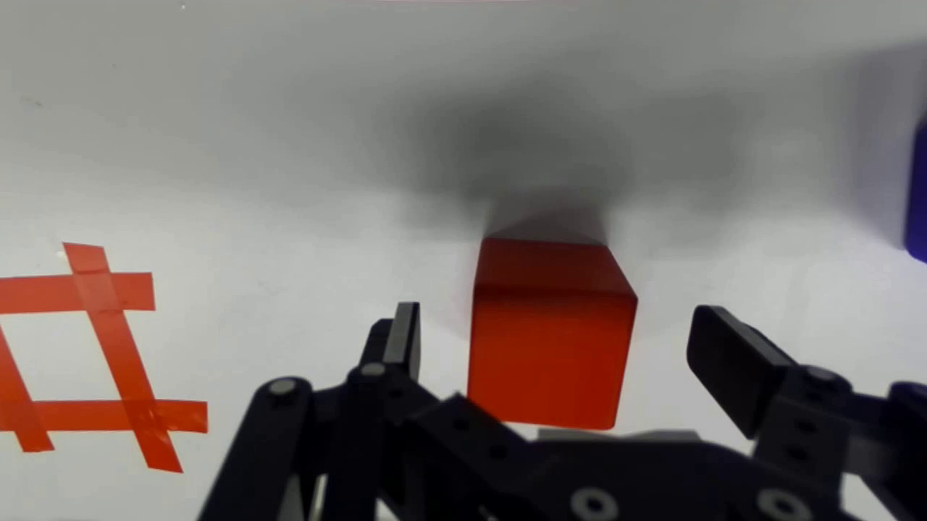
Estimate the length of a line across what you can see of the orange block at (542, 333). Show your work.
Actual span: about 4.8 cm
Edge pixels: (472, 328), (629, 340)
Span in pixels = sqrt((629 - 472)^2 + (340 - 328)^2) = 157 px
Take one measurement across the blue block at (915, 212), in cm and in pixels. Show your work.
Actual span: about 4.4 cm
Edge pixels: (915, 134), (915, 257)
Span in pixels = 257 - 134 = 123 px
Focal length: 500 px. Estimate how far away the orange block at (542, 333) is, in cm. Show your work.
Distance from the camera = focal length * actual span / span in pixels = 500 * 4.8 / 157 = 15.3 cm
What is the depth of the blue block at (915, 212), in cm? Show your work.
Distance from the camera = focal length * actual span / span in pixels = 500 * 4.4 / 123 = 17.9 cm
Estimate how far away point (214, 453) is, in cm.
24.9
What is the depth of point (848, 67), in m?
0.167
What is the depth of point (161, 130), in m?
0.195
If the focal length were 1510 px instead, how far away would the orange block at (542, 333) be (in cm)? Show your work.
Distance from the camera = focal length * actual span / span in pixels = 1510 * 4.8 / 157 = 46.2 cm
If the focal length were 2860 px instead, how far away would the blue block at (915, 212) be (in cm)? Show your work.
Distance from the camera = focal length * actual span / span in pixels = 2860 * 4.4 / 123 = 102.3 cm
